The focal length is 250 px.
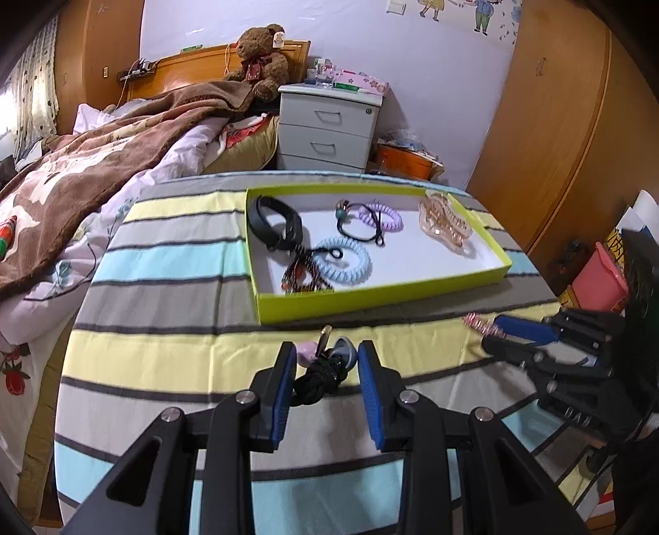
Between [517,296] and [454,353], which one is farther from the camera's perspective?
[517,296]

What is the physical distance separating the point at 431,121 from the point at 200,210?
135.9 centimetres

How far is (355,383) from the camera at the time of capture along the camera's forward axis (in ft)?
0.54

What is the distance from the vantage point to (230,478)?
0.04m

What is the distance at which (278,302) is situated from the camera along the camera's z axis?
0.16 metres

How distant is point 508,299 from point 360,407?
223mm

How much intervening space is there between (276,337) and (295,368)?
0.07m

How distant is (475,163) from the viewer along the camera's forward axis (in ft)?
3.88

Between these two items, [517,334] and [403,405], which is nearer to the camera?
[403,405]

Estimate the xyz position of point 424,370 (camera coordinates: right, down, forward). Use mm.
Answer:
(75, 67, 175)

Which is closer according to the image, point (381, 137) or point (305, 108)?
point (305, 108)

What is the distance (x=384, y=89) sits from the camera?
0.92 m

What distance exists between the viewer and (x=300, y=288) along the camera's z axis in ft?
0.65

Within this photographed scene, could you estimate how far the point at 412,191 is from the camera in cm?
31.1

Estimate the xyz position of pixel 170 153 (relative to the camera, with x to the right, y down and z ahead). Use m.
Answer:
(-0.390, -0.326, 0.485)

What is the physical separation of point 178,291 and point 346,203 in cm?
20.0

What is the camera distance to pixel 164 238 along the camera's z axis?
230 mm
